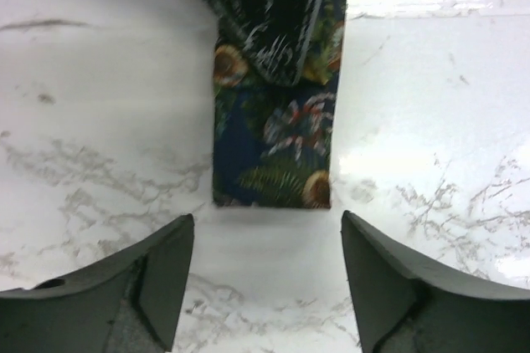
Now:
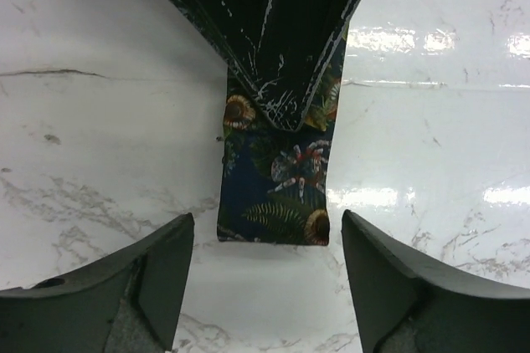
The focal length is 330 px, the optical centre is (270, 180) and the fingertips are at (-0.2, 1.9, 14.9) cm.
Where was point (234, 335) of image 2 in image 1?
[247, 295]
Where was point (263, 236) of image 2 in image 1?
[260, 200]
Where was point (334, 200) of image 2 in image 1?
[347, 151]
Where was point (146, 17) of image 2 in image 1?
out of view
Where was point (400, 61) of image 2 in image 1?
out of view
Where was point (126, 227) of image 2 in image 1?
[130, 189]
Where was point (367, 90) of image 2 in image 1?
[381, 23]
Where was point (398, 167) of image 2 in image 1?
[419, 112]
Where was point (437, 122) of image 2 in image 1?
[465, 57]
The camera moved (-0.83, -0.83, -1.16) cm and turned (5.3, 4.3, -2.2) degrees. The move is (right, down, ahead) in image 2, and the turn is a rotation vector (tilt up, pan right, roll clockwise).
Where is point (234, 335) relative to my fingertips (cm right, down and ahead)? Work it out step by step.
In image 1: (247, 295)
Lens distortion: small
Corrected for the turn = (247, 295) rotated by (-5.3, -4.3, 2.2) degrees = (215, 330)
Disparity in x = 215 - 234 = -19 px
Pixels from centre = 215 - 270 = -55 px
Depth = (focal length * move right - pixels from centre * move ahead) / disparity = (330 * (-0.83) - (-55) * (-1.16)) / (-19) = (-273.9 - 63.8) / (-19) = -337.7 / (-19) = 17.8 cm
Right of the camera = (x - centre x) * depth / focal length = (234 - 270) * 17.8 / 330 = -1.9 cm
Down from the camera = (y - centre y) * depth / focal length = (335 - 180) * 17.8 / 330 = 8.4 cm
Offset = (right, down, depth) - fingertips = (-1.9, 8.4, 17.8) - (-0.2, 1.9, 14.9) = (-1.7, 6.5, 2.9) cm
Between the fingers? no
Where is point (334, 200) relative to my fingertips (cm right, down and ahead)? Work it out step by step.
In image 1: (347, 151)
Lens distortion: small
Corrected for the turn = (347, 151) rotated by (-5.3, -4.3, 2.2) degrees = (322, 184)
Disparity in y = 184 - 200 = -16 px
Pixels from centre = 184 - 180 = 4 px
Depth = (focal length * move down - pixels from centre * move ahead) / disparity = (330 * (-0.83) - 4 * (-1.16)) / (-16) = (-273.9 - (-4.64)) / (-16) = -269.26 / (-16) = 16.8 cm
Right of the camera = (x - centre x) * depth / focal length = (334 - 270) * 16.8 / 330 = 3.3 cm
Down from the camera = (y - centre y) * depth / focal length = (200 - 180) * 16.8 / 330 = 1.0 cm
Offset = (right, down, depth) - fingertips = (3.3, 1.0, 16.8) - (-0.2, 1.9, 14.9) = (3.5, -0.9, 1.9) cm
Between the fingers? no
